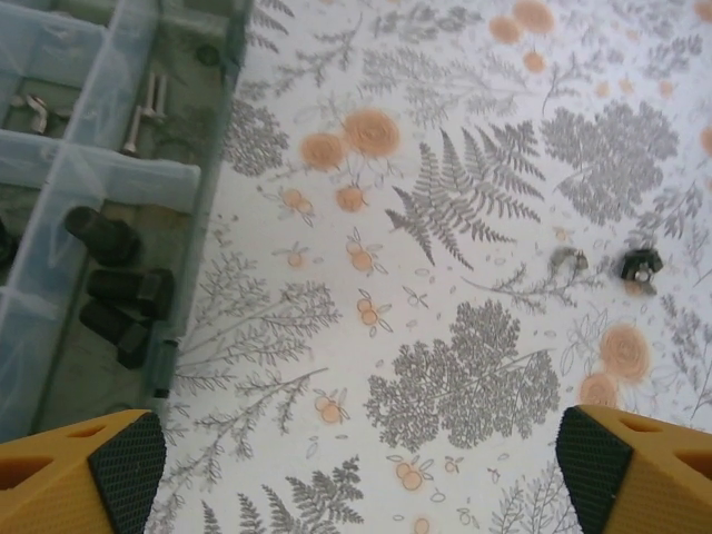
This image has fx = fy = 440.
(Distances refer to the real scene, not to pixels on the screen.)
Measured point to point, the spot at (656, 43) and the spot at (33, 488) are 56 centimeters apart.
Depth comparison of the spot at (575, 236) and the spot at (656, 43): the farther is the spot at (656, 43).
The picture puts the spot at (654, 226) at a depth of 35 centimeters.
